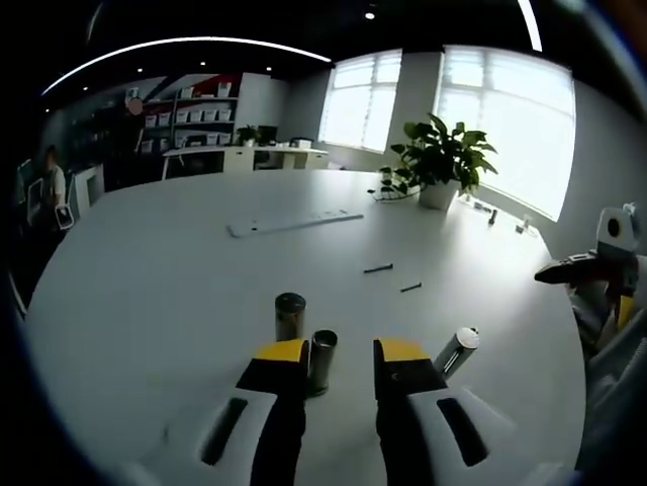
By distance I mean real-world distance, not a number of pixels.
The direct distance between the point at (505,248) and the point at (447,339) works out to 52.3 centimetres.
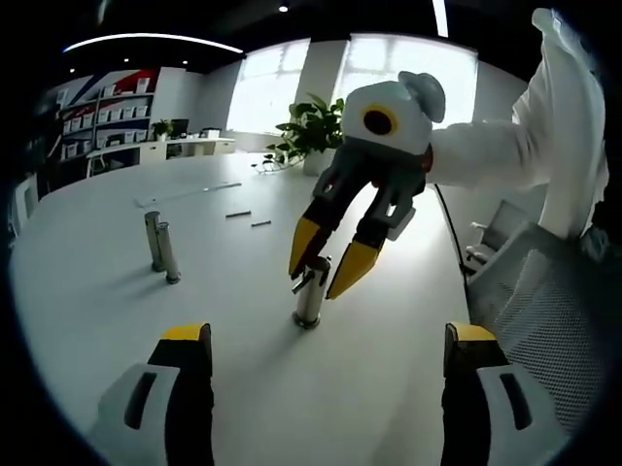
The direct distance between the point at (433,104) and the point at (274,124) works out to 357.9 centimetres.
